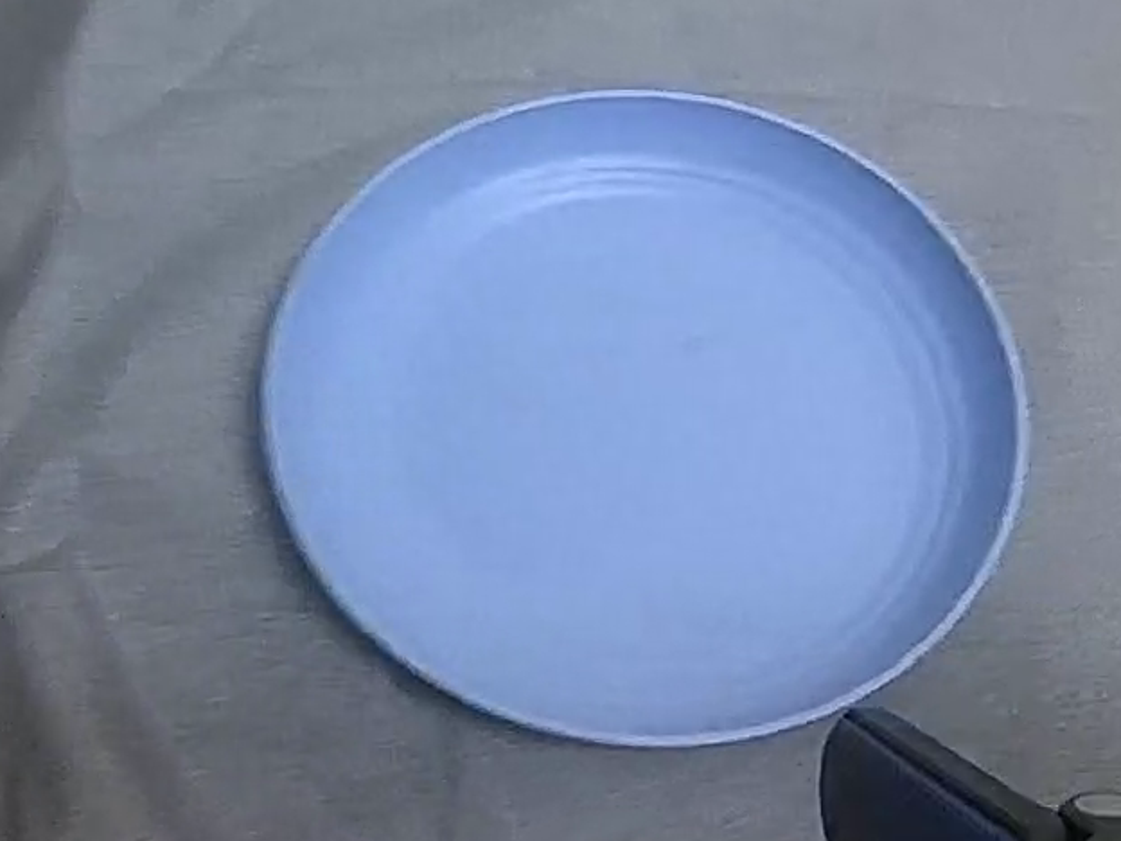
> Estimate how far from the lens the blue plate seen at <647, 419> is. Measure in inches.
The blue plate seen at <647, 419> sits about 13.9 inches away.
> Would you mind estimating how wide the blue plate seen at <647, 419> is in inches?
About 7.9 inches.
